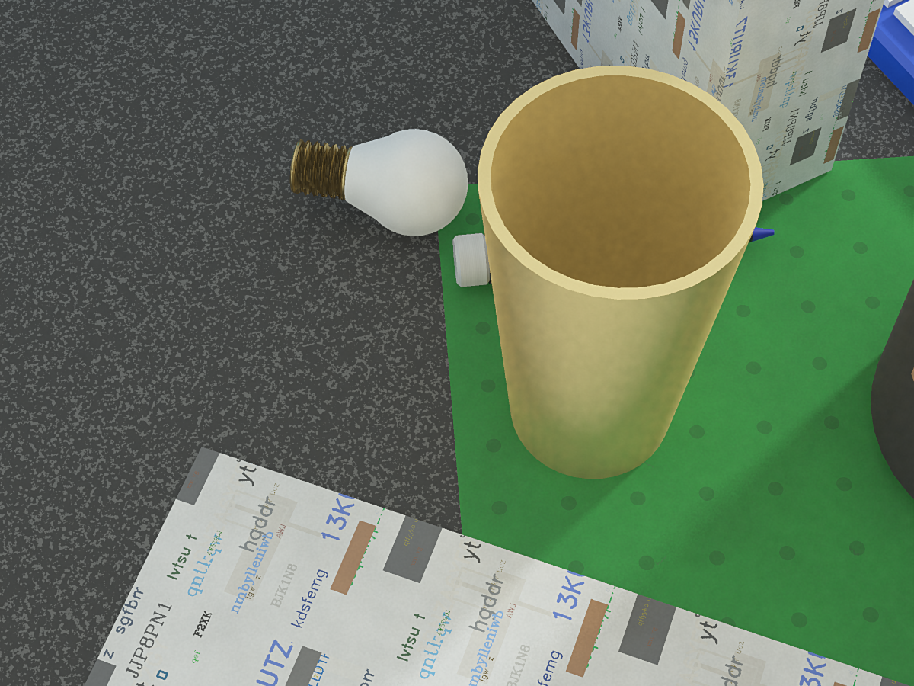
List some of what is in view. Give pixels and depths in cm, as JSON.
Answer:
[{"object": "cup", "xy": [617, 220], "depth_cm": 45.8}]

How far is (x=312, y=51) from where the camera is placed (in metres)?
0.564

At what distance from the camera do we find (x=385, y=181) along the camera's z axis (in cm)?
50.3

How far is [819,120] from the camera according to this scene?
0.507 m

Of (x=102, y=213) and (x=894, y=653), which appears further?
(x=102, y=213)

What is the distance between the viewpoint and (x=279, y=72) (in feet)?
1.835

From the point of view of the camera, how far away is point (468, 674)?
0.457m

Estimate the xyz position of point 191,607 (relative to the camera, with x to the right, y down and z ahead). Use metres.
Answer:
(-0.072, 0.072, 0.467)

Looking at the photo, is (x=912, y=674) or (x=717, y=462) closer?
(x=912, y=674)

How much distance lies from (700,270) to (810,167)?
15.8 centimetres

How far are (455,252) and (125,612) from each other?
0.141 meters

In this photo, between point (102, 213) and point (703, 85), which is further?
point (102, 213)

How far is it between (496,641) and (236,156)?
18.0cm

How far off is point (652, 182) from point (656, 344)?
5.4 centimetres

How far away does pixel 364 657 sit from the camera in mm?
459

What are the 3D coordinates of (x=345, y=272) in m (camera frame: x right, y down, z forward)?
(-0.034, -0.021, 0.521)

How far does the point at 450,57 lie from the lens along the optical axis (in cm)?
56.2

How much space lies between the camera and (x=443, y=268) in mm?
521
